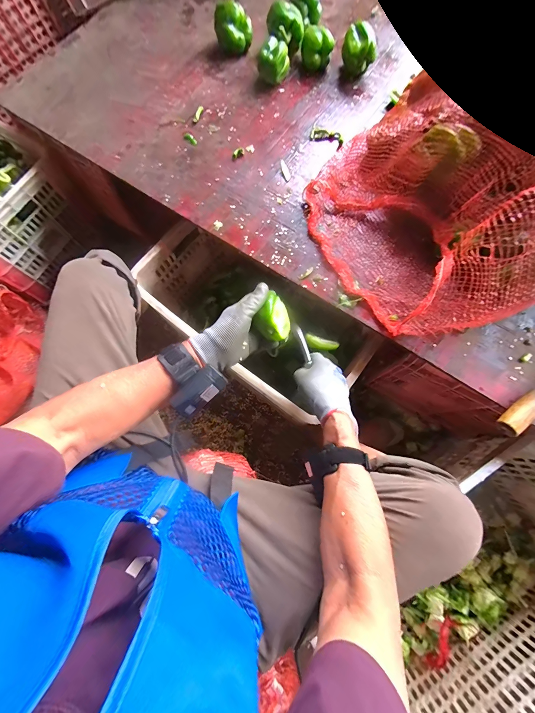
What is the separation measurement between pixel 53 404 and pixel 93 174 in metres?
0.694

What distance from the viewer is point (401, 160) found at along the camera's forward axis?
0.508 m

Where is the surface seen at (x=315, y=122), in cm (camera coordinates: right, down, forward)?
(10.4, -51.2, 63.4)

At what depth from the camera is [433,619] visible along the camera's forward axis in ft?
2.042

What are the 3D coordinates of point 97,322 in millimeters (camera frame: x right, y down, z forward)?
(-272, -55, 465)

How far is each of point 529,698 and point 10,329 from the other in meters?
1.373

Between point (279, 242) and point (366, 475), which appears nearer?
point (366, 475)

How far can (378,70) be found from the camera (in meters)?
0.670

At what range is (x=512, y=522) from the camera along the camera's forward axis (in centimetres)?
67.3

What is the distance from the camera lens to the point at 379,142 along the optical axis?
0.530 metres

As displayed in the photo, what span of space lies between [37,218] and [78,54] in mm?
394

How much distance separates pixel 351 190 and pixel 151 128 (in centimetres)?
46.1

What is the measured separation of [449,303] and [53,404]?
0.545 meters

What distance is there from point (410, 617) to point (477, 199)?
0.848 m

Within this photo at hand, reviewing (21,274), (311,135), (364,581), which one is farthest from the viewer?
(21,274)

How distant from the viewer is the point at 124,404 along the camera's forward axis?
0.344m

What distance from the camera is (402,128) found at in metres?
0.503

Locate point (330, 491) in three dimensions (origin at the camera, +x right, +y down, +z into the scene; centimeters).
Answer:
(7.7, 16.3, 35.0)

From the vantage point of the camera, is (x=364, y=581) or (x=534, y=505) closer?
(x=364, y=581)

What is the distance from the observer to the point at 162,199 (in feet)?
1.952

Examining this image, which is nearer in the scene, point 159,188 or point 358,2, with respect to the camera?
point 159,188

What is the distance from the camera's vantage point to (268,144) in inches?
24.90

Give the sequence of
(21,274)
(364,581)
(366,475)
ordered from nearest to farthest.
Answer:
(364,581)
(366,475)
(21,274)
